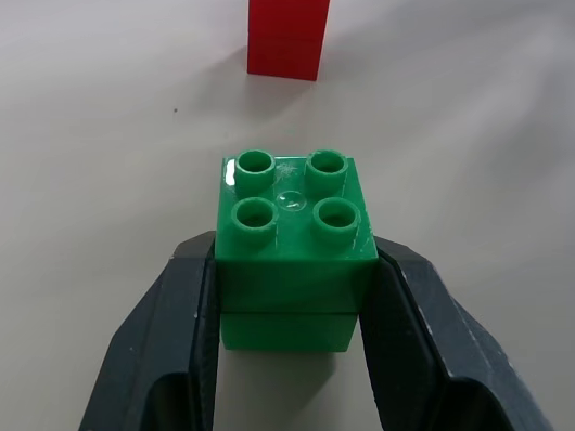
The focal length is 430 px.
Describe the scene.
Two dark gripper fingers are closed around a green toy brick with four round studs on top. A red block is partly visible at the top edge of the view. The surface below is plain and pale, with soft shadows.

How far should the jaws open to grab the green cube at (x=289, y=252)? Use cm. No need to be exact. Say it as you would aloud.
three centimetres

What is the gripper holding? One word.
Block

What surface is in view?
A plain, pale grey-white surface

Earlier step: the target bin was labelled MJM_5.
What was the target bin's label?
MJM_5

